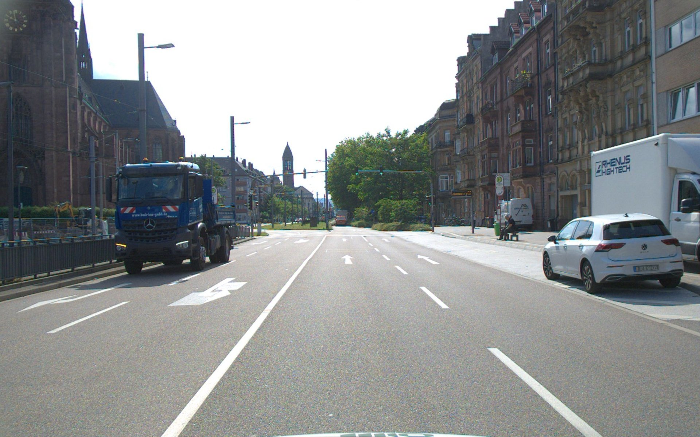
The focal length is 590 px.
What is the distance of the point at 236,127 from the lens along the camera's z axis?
45.3 meters

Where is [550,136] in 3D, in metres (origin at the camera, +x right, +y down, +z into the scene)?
(15.06, -5.83, 45.49)

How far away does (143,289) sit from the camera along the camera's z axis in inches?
552

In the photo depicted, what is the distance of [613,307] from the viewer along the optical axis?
9914mm

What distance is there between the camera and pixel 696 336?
25.1 ft

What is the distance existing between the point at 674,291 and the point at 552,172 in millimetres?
35466

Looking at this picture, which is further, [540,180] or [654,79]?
[540,180]

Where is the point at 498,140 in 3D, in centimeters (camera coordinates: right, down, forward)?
(1438, -717, 5949)

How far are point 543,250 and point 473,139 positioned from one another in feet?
191

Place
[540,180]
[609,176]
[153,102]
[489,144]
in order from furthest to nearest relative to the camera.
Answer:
[489,144]
[540,180]
[153,102]
[609,176]

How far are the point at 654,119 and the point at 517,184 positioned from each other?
21599mm

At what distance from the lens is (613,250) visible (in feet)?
39.4

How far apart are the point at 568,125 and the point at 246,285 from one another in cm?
3384

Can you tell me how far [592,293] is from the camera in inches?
460

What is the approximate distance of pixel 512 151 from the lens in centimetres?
5141

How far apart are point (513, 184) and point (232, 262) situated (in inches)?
1394

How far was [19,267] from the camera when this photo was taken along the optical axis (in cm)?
1442

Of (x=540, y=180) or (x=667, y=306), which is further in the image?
(x=540, y=180)

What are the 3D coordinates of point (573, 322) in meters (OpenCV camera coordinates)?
(3.20, 1.51, 8.67)

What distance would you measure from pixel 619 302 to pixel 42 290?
12.8 meters

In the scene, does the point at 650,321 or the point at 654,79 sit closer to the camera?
the point at 650,321

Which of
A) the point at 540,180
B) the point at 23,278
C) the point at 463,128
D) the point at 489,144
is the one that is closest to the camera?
the point at 23,278

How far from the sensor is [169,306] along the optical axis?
35.8 feet
